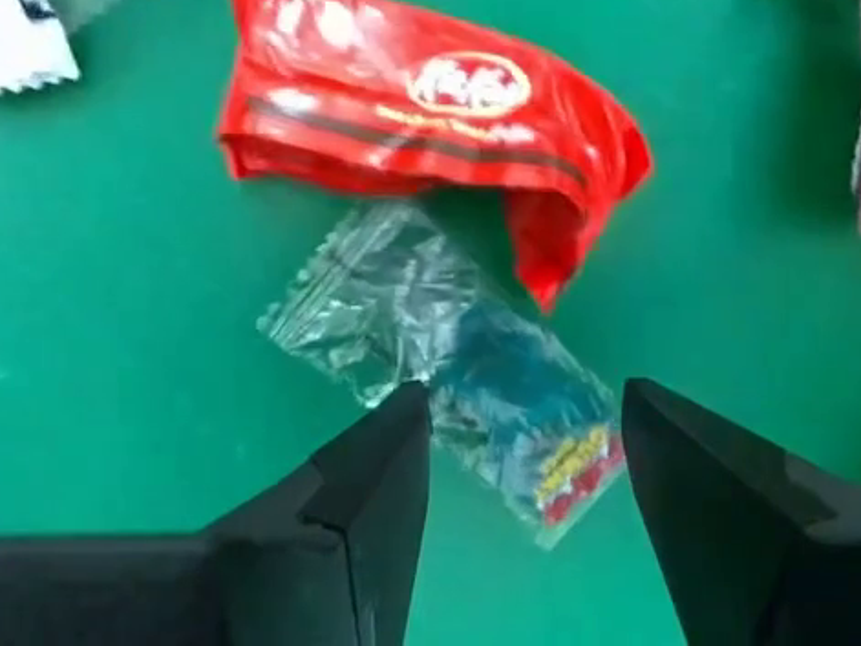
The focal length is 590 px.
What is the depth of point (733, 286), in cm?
12.5
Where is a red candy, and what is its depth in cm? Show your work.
Location: (392, 103)
Edges: (239, 49), (611, 208)
Apparent span = sqrt((611 - 239)**2 + (208 - 49)**2) = 405 px
True span ~ 6.7 cm
Depth = focal length * true span / apparent span = 590 * 6.7 / 405 = 9.8 cm
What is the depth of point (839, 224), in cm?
12.5
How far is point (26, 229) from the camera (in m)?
0.108
